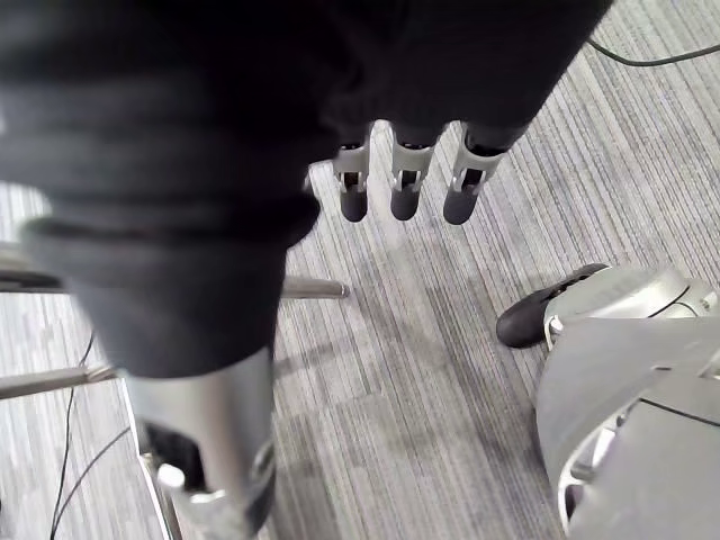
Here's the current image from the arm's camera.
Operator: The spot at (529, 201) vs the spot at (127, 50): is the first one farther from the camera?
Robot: yes
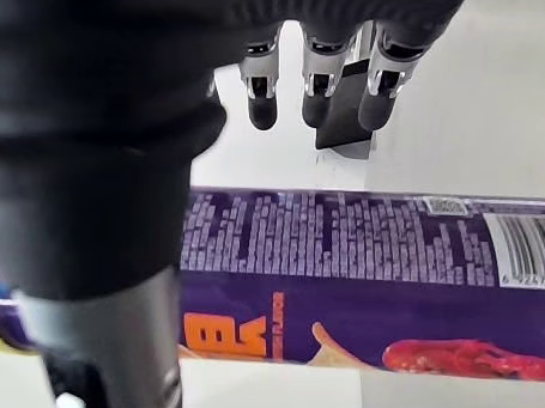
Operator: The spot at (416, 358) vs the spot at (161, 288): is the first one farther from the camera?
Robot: yes
